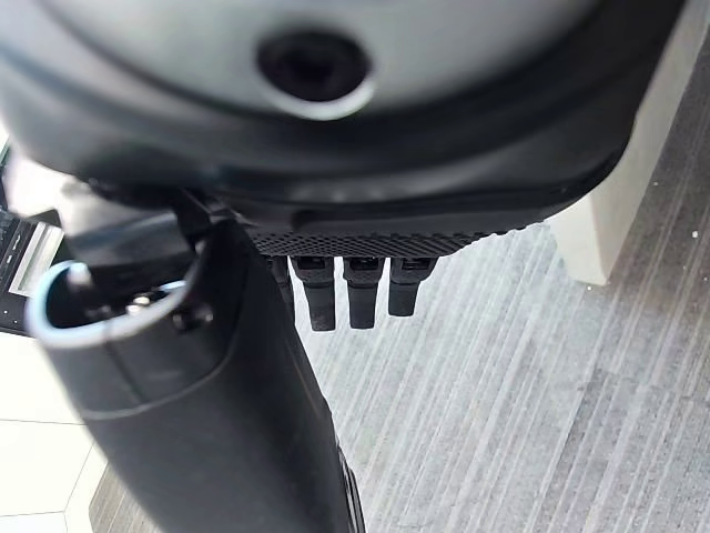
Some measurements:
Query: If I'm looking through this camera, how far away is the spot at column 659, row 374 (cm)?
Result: 50.2 centimeters.
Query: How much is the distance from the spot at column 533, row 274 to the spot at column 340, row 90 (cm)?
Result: 70.5 centimeters.
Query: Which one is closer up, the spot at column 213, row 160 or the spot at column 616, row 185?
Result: The spot at column 213, row 160.
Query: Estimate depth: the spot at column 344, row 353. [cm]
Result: 95.4 centimeters.
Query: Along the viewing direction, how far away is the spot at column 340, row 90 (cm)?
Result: 4.9 centimeters.
